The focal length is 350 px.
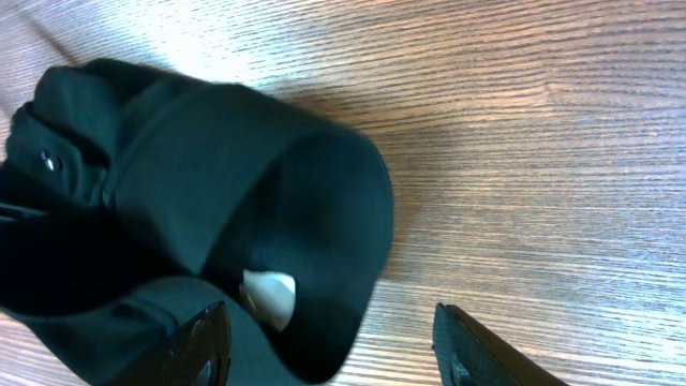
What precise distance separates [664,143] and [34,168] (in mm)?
319

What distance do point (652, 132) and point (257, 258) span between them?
199mm

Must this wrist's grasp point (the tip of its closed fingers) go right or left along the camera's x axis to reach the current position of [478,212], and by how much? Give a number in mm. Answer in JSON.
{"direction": "right", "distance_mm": 69}

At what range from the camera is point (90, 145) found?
19.7cm

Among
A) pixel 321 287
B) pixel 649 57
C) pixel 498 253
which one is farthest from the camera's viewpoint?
pixel 321 287

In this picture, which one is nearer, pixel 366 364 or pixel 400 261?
pixel 400 261

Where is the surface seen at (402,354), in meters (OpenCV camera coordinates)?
(0.037, 0.096, 0.204)

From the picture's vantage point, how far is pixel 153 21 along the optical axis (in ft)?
0.67

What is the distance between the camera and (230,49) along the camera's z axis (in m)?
0.19

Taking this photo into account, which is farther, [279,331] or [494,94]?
[279,331]

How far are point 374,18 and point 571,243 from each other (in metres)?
0.14

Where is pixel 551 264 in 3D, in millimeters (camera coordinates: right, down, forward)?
(102, 35, 167)

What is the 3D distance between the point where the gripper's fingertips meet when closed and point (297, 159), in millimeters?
101

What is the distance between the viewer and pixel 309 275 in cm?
20.3

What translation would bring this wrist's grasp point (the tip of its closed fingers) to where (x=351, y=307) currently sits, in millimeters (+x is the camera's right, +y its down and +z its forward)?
(7, 33, 109)

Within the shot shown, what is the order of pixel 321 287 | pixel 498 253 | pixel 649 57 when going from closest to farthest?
pixel 649 57 < pixel 498 253 < pixel 321 287

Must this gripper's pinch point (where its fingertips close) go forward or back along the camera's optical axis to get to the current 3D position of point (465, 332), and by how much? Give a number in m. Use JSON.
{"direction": "back", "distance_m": 0.020}

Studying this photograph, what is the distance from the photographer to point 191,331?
0.236 ft

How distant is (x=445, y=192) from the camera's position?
175mm

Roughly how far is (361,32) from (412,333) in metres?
0.17

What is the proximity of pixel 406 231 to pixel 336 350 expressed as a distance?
8.9 centimetres

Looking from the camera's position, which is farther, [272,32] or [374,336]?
[374,336]

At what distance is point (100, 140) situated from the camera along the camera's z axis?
19.6 cm

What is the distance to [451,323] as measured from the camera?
8.3 centimetres

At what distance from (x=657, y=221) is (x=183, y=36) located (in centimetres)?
25.6

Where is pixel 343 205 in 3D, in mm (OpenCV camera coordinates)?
(2, 7, 185)

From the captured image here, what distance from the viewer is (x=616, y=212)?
0.15m
